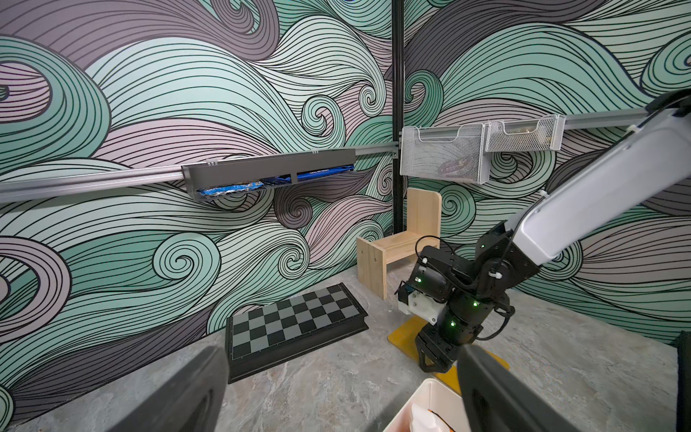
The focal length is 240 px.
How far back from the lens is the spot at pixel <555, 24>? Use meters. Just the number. 0.551
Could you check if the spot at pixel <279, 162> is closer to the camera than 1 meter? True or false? True.
